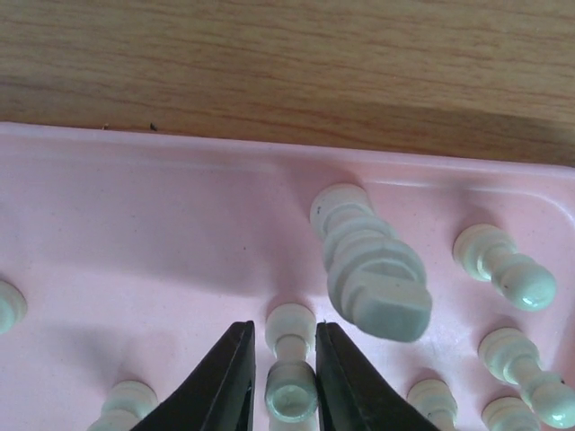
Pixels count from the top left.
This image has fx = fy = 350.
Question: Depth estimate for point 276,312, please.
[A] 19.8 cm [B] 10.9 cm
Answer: B

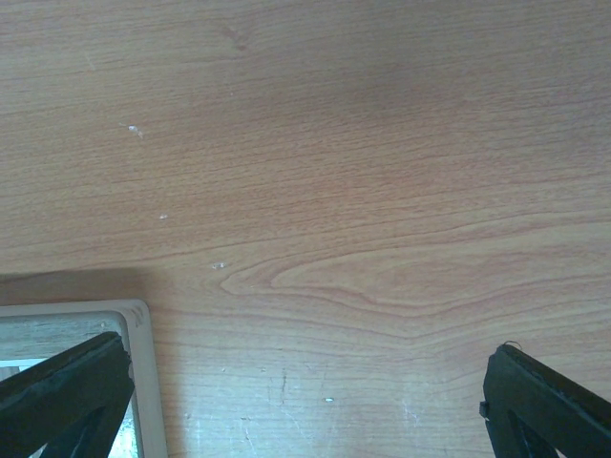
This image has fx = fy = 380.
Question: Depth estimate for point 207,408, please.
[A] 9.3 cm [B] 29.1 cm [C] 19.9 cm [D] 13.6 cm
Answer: C

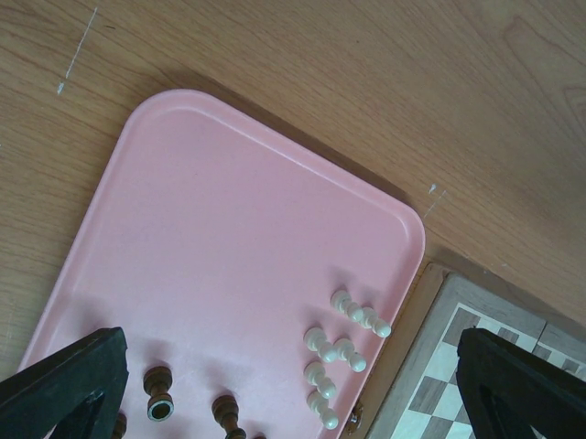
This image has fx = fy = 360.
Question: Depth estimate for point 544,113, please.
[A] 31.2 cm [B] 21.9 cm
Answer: A

